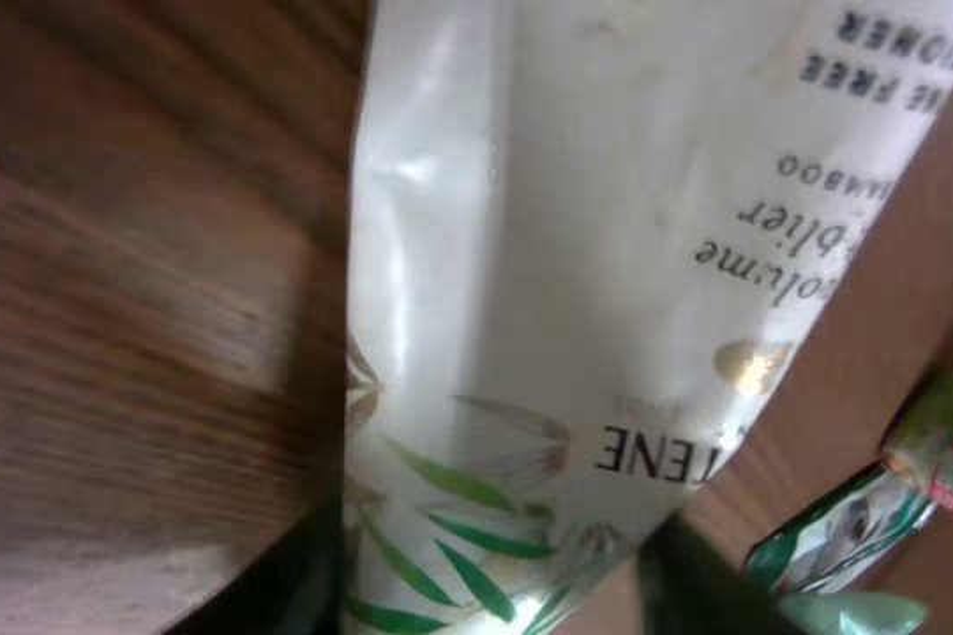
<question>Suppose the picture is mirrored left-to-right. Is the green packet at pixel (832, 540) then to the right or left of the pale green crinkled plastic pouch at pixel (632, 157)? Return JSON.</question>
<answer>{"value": "left"}</answer>
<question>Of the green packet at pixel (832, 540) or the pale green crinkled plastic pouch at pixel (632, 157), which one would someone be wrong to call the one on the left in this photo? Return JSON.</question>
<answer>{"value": "the green packet"}</answer>
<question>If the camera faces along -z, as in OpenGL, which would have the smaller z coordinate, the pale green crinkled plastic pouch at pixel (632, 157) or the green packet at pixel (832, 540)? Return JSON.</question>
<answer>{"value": "the green packet"}</answer>
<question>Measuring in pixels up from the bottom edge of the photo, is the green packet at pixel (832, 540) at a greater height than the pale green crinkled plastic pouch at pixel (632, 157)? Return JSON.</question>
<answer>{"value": "no"}</answer>
